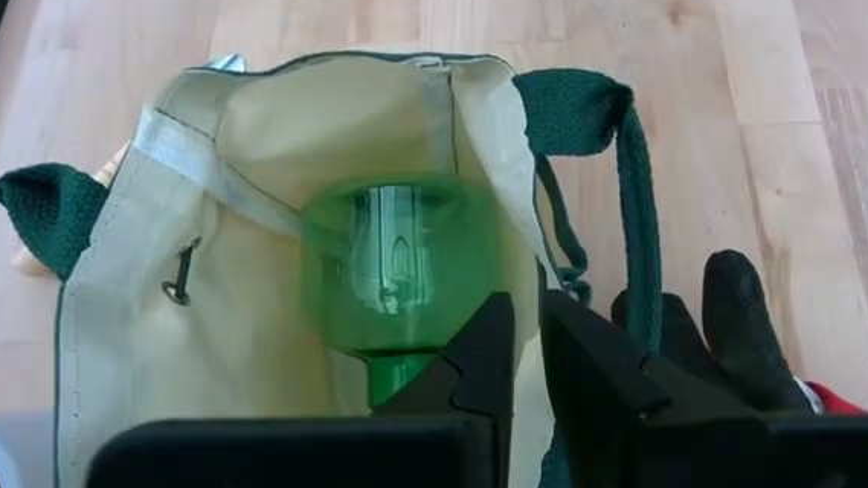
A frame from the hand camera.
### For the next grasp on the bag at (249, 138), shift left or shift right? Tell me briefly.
Hmm, left.

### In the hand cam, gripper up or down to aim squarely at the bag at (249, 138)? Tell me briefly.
Head up to aim at the bag at (249, 138).

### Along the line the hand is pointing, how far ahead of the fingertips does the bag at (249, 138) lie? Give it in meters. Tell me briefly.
0.074 m in the pointing direction.

